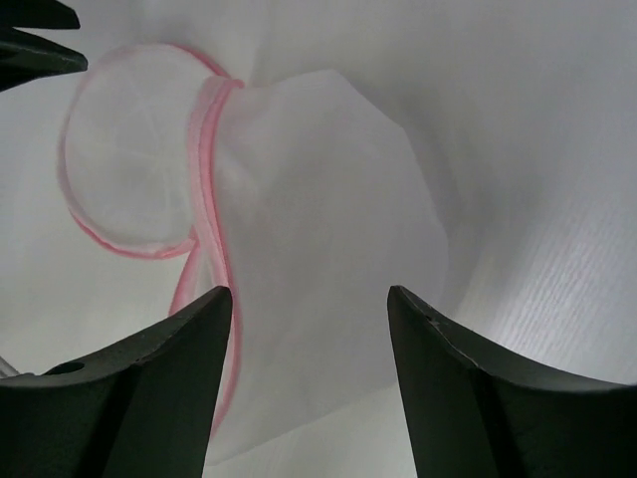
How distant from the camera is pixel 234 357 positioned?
289 mm

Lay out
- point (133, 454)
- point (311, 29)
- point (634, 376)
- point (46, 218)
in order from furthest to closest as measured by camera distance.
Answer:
point (46, 218), point (311, 29), point (634, 376), point (133, 454)

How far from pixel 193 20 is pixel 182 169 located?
0.105 meters

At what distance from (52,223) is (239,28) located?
26.9 centimetres

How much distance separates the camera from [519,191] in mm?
202

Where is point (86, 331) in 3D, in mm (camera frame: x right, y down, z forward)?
(-229, 87, 380)

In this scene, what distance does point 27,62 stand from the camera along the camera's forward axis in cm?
21.2

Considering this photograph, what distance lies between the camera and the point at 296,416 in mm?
283

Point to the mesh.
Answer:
[328, 198]

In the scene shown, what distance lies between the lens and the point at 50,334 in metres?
0.408

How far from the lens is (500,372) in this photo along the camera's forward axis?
7.3 cm

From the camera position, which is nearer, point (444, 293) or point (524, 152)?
point (524, 152)

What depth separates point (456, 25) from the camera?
7.95 inches

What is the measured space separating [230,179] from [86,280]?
20.3cm

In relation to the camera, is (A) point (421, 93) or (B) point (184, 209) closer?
(A) point (421, 93)

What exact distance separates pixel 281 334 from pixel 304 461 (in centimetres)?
10.4

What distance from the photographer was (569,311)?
0.658 ft

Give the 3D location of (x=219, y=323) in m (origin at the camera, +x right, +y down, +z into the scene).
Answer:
(-0.033, 0.027, 0.129)
